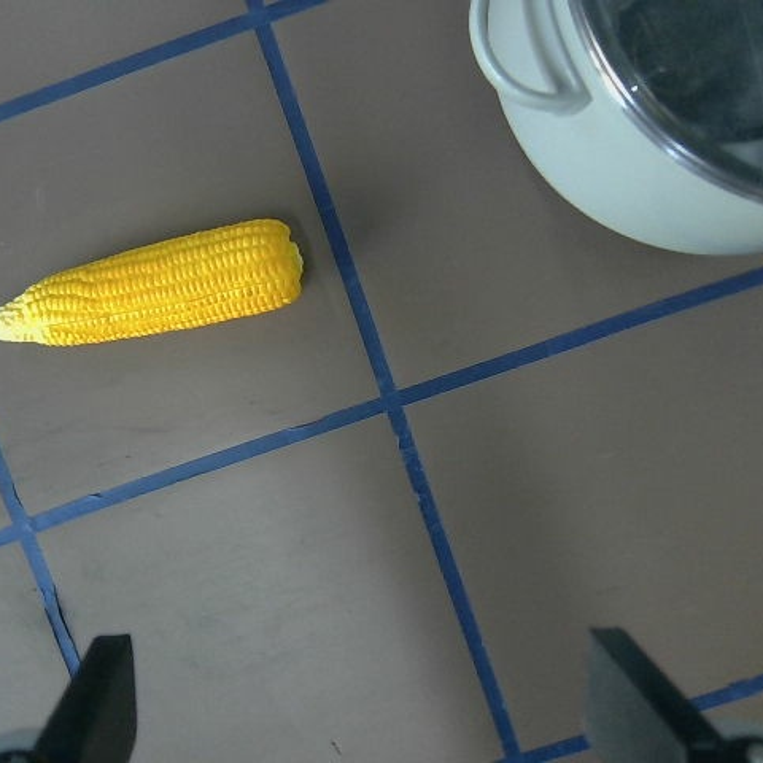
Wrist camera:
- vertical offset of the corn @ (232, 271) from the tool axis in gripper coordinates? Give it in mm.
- Move 93 mm up.
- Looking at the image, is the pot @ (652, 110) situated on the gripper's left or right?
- Should be right.
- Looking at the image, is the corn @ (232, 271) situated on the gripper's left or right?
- Should be left.
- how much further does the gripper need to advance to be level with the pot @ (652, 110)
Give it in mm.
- The pot @ (652, 110) is 149 mm ahead.
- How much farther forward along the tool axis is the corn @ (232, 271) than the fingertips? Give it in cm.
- 24.5 cm along the approach axis.
